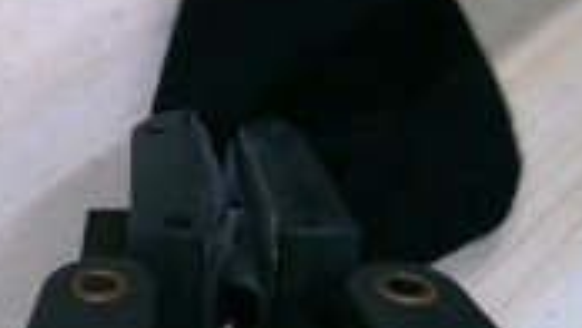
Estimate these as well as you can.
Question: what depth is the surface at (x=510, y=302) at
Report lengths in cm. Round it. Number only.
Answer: 13

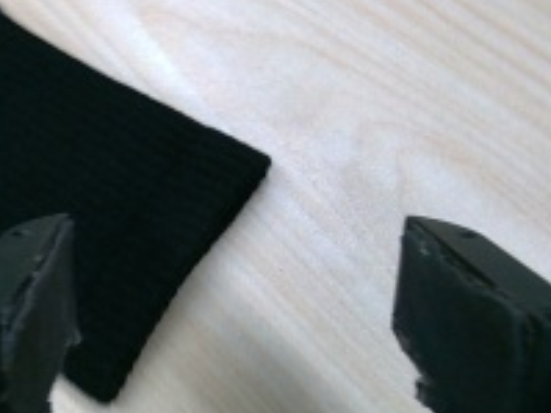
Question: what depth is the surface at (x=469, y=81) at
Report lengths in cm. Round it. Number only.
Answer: 18

